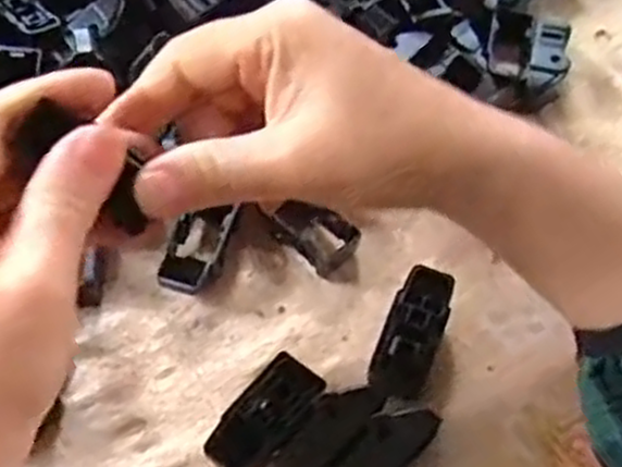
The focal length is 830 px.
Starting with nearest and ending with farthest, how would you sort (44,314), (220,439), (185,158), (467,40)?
(44,314) → (185,158) → (220,439) → (467,40)

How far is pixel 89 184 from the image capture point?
0.23 meters

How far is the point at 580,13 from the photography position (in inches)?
18.05

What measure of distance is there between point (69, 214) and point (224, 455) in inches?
4.41

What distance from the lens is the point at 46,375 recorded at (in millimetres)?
210

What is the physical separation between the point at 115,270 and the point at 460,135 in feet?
0.55

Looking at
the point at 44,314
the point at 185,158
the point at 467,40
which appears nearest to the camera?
the point at 44,314

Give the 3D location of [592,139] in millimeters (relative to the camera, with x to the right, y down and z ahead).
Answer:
(135, -45, 407)

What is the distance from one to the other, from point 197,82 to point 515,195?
107mm

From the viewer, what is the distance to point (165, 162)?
0.24 metres

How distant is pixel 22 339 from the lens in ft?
0.67

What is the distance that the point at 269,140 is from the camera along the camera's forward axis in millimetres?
249

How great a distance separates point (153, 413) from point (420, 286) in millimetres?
114

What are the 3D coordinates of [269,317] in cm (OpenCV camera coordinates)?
(-1.7, 3.4, 34.0)

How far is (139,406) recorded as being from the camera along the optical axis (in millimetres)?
314

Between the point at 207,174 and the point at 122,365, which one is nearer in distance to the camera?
the point at 207,174

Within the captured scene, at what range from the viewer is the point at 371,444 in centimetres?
29.7

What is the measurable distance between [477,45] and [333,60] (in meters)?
0.18

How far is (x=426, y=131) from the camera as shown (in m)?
0.25

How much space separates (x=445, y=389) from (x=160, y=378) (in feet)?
0.36

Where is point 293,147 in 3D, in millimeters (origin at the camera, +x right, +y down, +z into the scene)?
(-5, -26, 249)

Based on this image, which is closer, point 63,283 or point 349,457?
point 63,283

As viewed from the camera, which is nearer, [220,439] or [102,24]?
[220,439]
